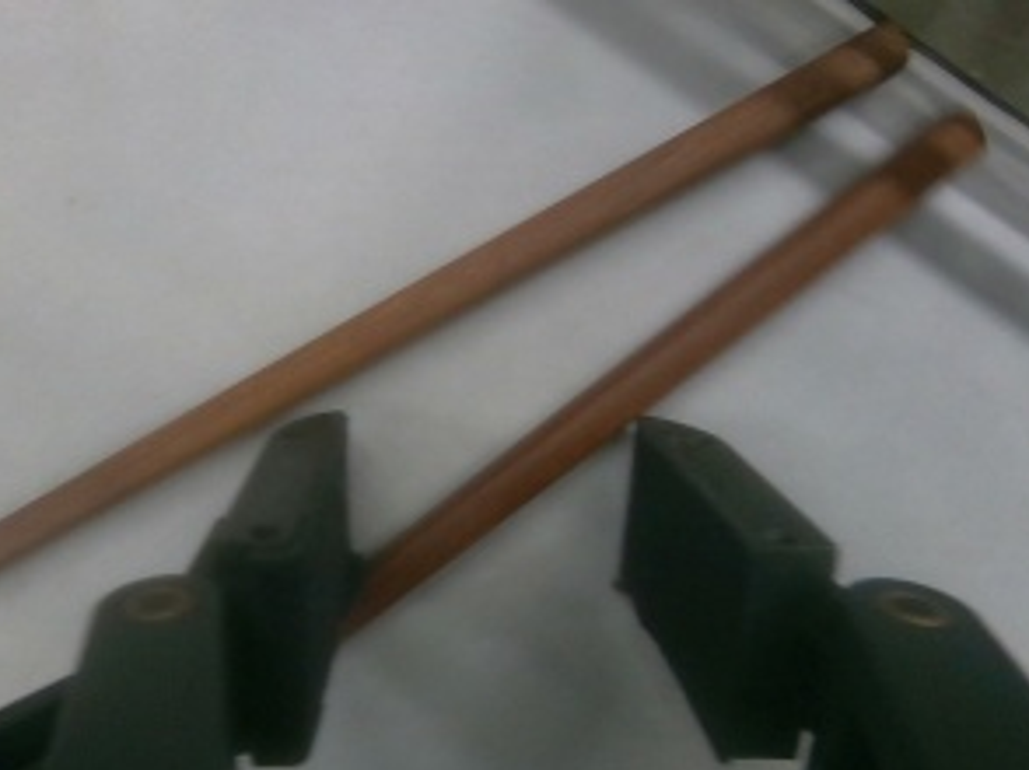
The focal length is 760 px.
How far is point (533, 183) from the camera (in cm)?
11.0
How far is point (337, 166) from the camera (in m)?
0.111
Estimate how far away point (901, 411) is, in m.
0.109
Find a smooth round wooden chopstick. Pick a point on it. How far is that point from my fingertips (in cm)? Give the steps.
Where the fingertips would meet: at (479, 464), depth: about 11.2 cm
Smooth round wooden chopstick: at (656, 379), depth: about 10.8 cm
Ahead = object depth - fingertip depth = 10.8 - 11.2 = -0.4 cm
Right of the fingertips: about 2.5 cm
Down from the fingertips: about -1.2 cm
Straight-line distance = sqrt(ahead^2 + right^2 + down^2) = sqrt((-0.4)^2 + 2.5^2 + (-1.2)^2) = 2.8 cm
